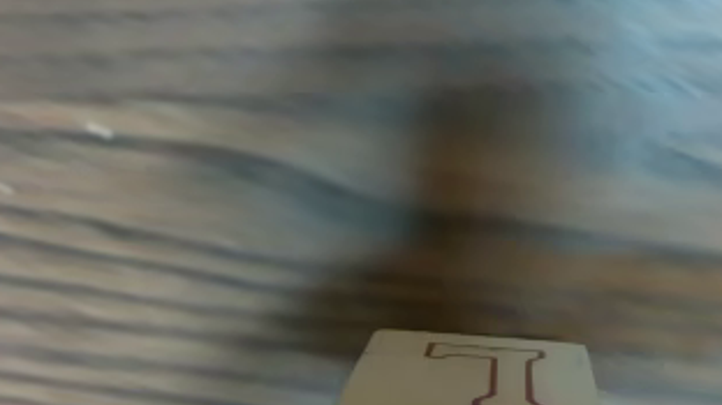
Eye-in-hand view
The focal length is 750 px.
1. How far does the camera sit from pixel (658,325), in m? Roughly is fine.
0.11 meters
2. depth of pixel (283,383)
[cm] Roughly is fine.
12 centimeters
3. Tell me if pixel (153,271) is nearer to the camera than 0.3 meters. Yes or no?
yes
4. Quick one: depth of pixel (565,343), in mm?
104 millimeters
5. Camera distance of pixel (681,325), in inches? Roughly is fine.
4 inches
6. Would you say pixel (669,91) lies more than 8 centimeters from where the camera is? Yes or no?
yes
